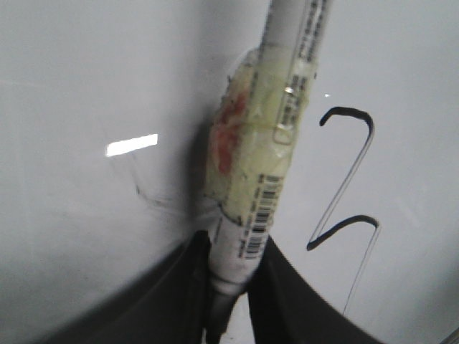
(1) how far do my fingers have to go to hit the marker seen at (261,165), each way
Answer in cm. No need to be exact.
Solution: right 1 cm, then up 4 cm, then back 2 cm
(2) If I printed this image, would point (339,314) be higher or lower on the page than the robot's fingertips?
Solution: lower
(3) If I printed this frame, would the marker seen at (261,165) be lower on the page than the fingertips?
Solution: no
